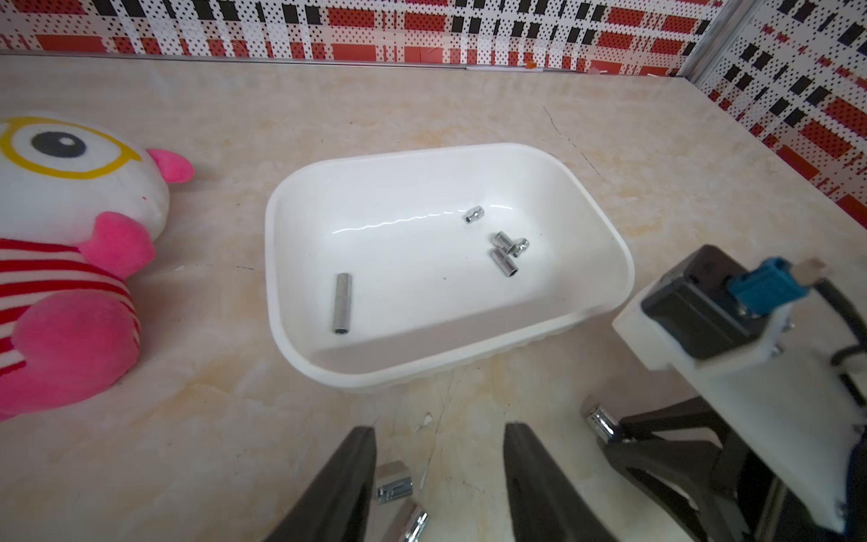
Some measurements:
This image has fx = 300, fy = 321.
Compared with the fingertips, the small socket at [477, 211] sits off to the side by 3.9 cm to the right.
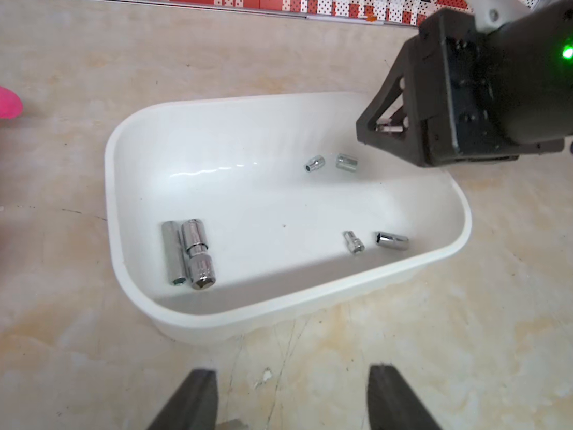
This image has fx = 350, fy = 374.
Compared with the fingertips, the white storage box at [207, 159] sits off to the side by 7.1 cm to the left.
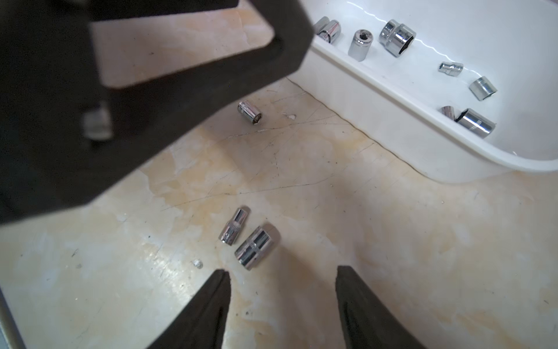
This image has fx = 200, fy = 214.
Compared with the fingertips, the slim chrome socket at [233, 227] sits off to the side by 3.7 cm to the left.
